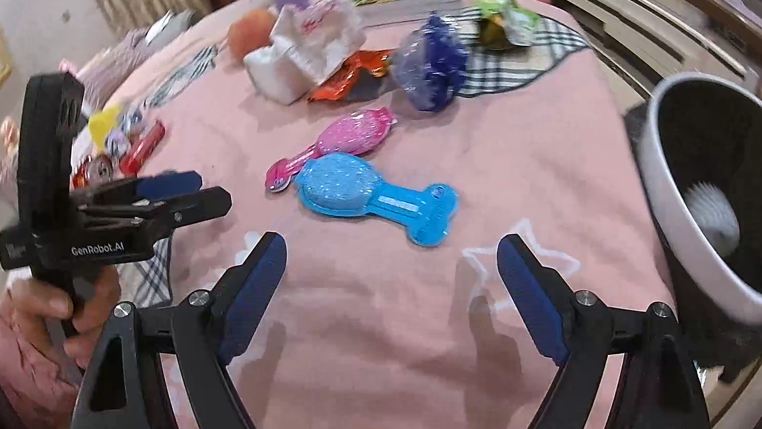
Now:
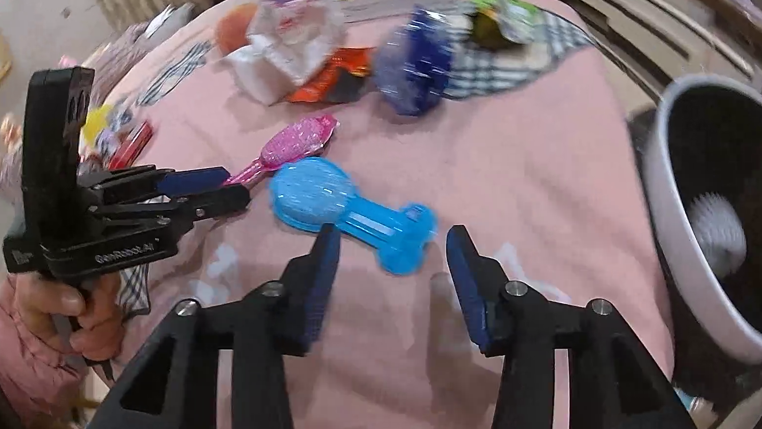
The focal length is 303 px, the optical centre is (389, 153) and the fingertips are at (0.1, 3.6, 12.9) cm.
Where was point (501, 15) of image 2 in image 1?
[506, 21]
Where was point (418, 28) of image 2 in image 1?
[434, 32]
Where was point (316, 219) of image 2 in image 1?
[346, 205]
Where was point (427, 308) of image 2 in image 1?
[456, 274]
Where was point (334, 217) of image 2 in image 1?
[363, 201]
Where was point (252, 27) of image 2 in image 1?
[274, 29]
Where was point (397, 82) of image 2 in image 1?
[416, 81]
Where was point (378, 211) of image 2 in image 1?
[405, 193]
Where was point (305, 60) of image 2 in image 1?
[323, 61]
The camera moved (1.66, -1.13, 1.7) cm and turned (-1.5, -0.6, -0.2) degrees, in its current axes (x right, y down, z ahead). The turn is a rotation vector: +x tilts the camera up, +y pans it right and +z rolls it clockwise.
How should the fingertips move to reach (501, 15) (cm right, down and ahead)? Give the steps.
Match in image 1: (506, 21)
Lens distortion: too large to triangulate
Depth by eye: about 22.6 cm
Right of the camera: about 9.6 cm
Down from the camera: about -11.8 cm
From the fingertips = (right, down, depth) - fingertips = (9.6, -11.8, 22.6) - (0.1, 3.6, 12.9) = (9.5, -15.4, 9.7) cm
Is that point where the fingertips would close? no
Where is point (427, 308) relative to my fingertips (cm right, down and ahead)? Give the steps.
Match in image 1: (456, 274)
Lens distortion: too large to triangulate
Depth by eye: about 11.9 cm
Right of the camera: about 1.7 cm
Down from the camera: about 6.8 cm
From the fingertips = (right, down, depth) - fingertips = (1.7, 6.8, 11.9) - (0.1, 3.6, 12.9) = (1.6, 3.2, -1.0) cm
Is that point where the fingertips would close? no
